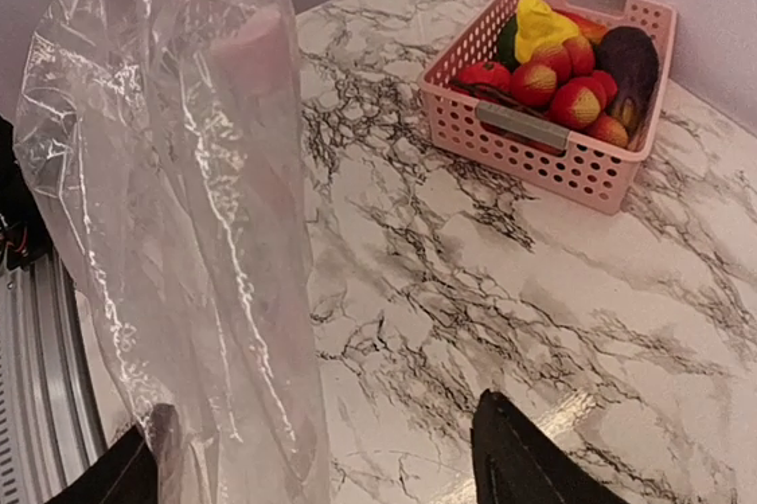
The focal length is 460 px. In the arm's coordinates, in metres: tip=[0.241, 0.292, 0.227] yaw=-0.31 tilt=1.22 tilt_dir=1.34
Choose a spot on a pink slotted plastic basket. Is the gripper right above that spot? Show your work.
Pink slotted plastic basket: pixel (531, 148)
Going straight down, the gripper lands at: (393, 501)
Error right in the image ≈ 0.147 m
Error up in the image ≈ 0.245 m
Image right, in the arm's axes = (cos(yaw), sin(yaw)) = (cos(-0.31), sin(-0.31)) = (0.952, -0.305)
Image up, in the arm's axes = (-sin(yaw), cos(yaw)) = (0.305, 0.952)
Move = error right * image right + error up * image up = 0.147 * (0.952, -0.305) + 0.245 * (0.305, 0.952) = (0.215, 0.188) m
New position = tip + move = (0.241, 0.292) + (0.215, 0.188) = (0.456, 0.480) m
Distance to move = sqrt(0.215^2 + 0.188^2) = 0.286 m
Lined up (within 0.02 m)? 0.286 >= 0.02, so no
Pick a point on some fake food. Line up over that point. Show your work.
Fake food: pixel (574, 105)
Going straight down, the gripper lands at: (393, 501)
Error right in the image ≈ 0.173 m
Error up in the image ≈ 0.231 m
Image right, in the arm's axes = (cos(yaw), sin(yaw)) = (cos(-0.31), sin(-0.31)) = (0.952, -0.305)
Image up, in the arm's axes = (-sin(yaw), cos(yaw)) = (0.305, 0.952)
Move = error right * image right + error up * image up = 0.173 * (0.952, -0.305) + 0.231 * (0.305, 0.952) = (0.235, 0.167) m
New position = tip + move = (0.241, 0.292) + (0.235, 0.167) = (0.476, 0.459) m
Distance to move = sqrt(0.235^2 + 0.167^2) = 0.288 m
Lined up before the move (within 0.02 m)? 0.288 >= 0.02, so no
